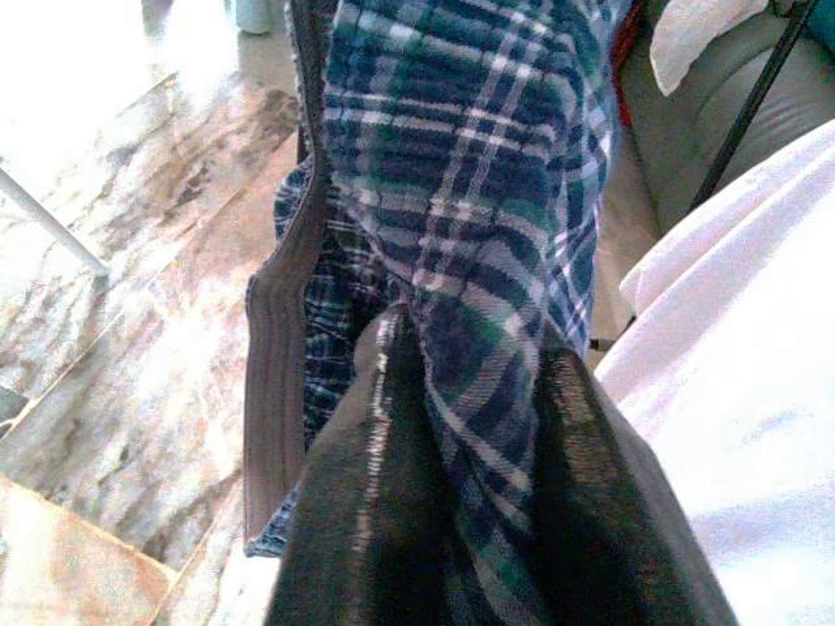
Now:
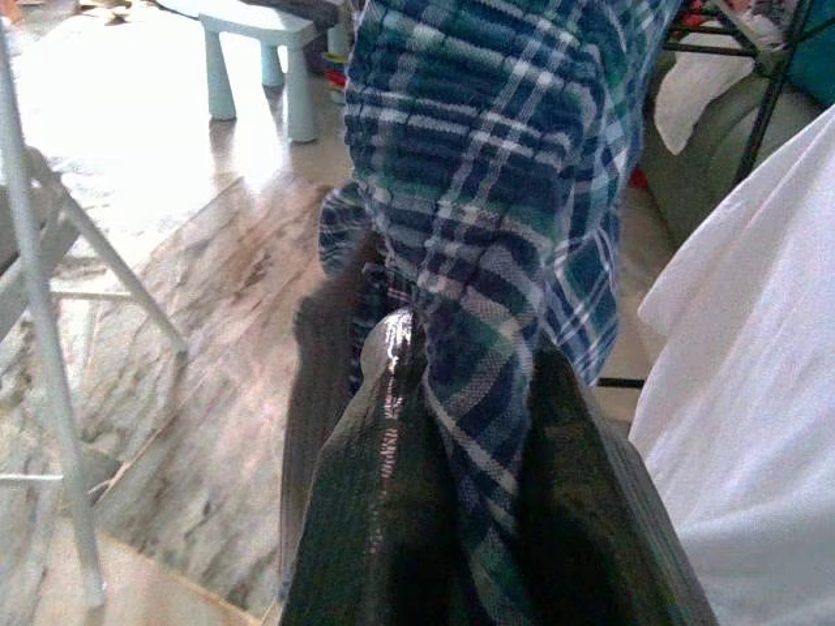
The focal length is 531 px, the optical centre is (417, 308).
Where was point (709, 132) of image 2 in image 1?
[707, 73]
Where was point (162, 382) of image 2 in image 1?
[76, 310]
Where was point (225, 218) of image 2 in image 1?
[157, 120]
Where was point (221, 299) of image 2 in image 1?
[148, 217]
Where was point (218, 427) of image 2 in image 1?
[140, 364]
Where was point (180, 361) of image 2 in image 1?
[99, 287]
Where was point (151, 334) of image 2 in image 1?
[65, 254]
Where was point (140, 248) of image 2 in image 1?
[53, 148]
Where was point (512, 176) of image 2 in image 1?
moved
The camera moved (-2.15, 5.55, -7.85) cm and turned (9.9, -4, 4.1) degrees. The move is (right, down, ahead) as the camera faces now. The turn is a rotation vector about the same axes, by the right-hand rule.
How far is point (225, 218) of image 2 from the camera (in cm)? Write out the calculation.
Match in image 1: (157, 120)
Lens distortion: small
Corrected for the turn = (157, 120) rotated by (-9.9, 4, -4.1) degrees = (202, 238)
Disparity in x = 202 - 225 = -23 px
Pixels from centre = 202 - 417 = -215 px
Depth = (focal length * move right - pixels from centre * move ahead) / disparity = (531 * (-2.15) - (-215) * (-7.85)) / (-23) = (-1141.65 - 1687.75) / (-23) = -2829.4 / (-23) = 123.0 cm
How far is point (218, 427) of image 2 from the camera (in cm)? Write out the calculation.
Match in image 1: (140, 364)
Lens distortion: small
Corrected for the turn = (140, 364) rotated by (-9.9, 4, -4.1) degrees = (184, 475)
Disparity in y = 475 - 427 = 48 px
Pixels from centre = 475 - 308 = 167 px
Depth = (focal length * move down - pixels from centre * move ahead) / disparity = (531 * 5.55 - 167 * (-7.85)) / 48 = (2947.05 - (-1310.95)) / 48 = 4258 / 48 = 88.7 cm
